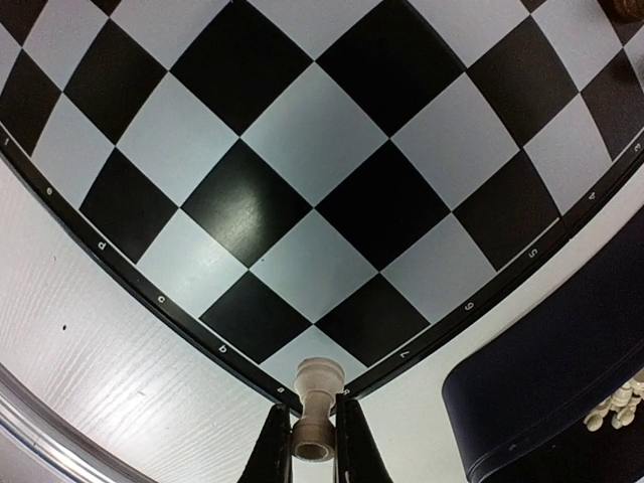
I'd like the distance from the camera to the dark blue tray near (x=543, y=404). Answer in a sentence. The depth at the dark blue tray near (x=543, y=404) is 10.3 cm.
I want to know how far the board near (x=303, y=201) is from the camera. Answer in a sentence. From the viewpoint of this photo, the board near (x=303, y=201) is 10.7 cm away.
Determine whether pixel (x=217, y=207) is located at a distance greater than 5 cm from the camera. yes
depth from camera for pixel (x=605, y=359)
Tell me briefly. Judging by eye, pixel (x=605, y=359) is 9.4 cm from the camera.
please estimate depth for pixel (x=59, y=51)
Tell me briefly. Pixel (x=59, y=51) is at a depth of 8.6 cm.
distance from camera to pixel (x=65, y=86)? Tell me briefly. The distance between the lens and pixel (x=65, y=86) is 9.1 cm.
